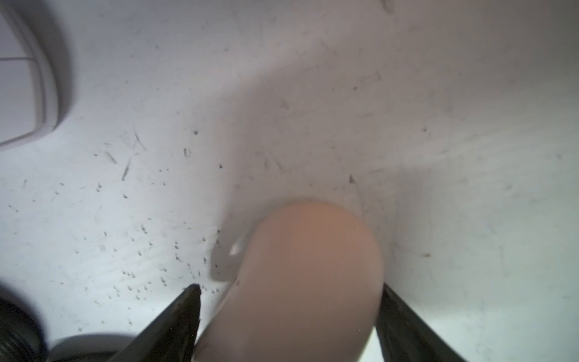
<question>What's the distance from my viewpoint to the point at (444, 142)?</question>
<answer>Around 7.7 cm.</answer>
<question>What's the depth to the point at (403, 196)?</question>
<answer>Approximately 8.4 cm.</answer>
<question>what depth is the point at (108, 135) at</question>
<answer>Close to 8.9 cm.</answer>
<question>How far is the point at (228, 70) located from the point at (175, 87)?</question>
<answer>They're about 2.3 cm apart.</answer>
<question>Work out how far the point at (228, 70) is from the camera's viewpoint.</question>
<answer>Roughly 7.8 cm.</answer>
